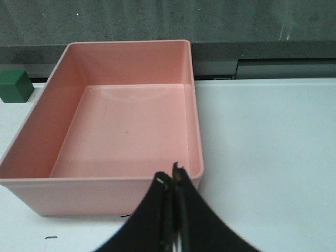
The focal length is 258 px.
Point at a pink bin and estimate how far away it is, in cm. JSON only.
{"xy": [109, 196], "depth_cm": 31.9}
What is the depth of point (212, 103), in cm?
52.9
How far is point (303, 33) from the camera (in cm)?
53.5
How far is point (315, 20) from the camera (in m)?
0.577
